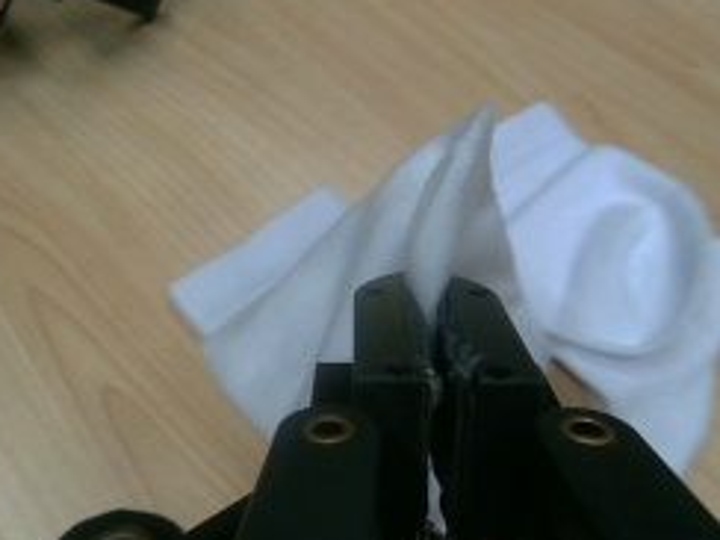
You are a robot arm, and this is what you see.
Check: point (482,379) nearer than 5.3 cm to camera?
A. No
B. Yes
A
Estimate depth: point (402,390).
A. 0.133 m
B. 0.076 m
B
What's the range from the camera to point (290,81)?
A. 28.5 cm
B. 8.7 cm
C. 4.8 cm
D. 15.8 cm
A
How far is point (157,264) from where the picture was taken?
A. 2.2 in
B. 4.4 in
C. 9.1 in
C
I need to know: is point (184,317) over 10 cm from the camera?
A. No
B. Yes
B
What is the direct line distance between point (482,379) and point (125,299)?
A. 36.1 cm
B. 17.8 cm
B
